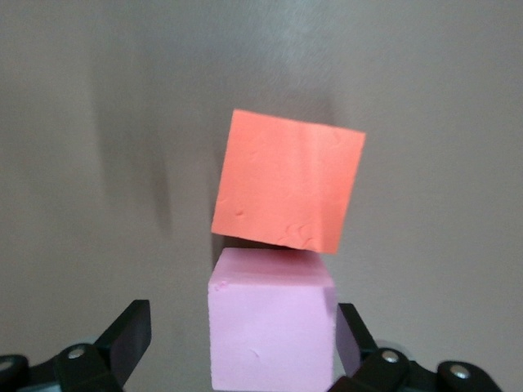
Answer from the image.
[request] Aligning with the orange cube at pixel (288, 184). Lateral correction? Vertical correction?
A) 1 inch to the right, then 3 inches down B) 1 inch to the left, then 3 inches down C) 1 inch to the right, then 3 inches up D) 1 inch to the left, then 3 inches up
[reply] C
[request] In which lateral direction, left or right, does the pink cube at pixel (270, 326) sit relative to the gripper?
A) left B) right
[reply] B
